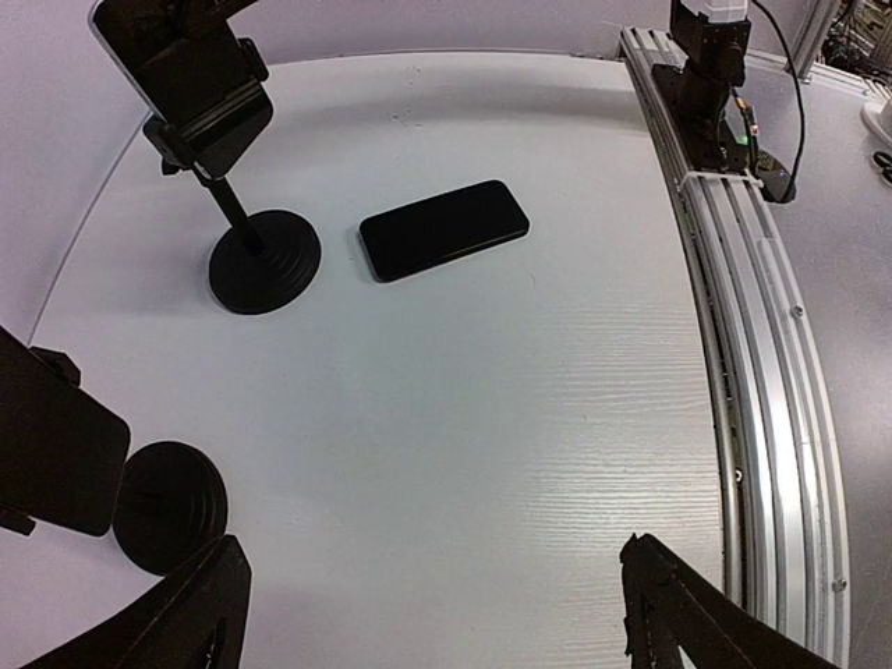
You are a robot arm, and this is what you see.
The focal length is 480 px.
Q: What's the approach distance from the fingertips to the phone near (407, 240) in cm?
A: around 35.1 cm
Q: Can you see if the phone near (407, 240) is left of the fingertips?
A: yes
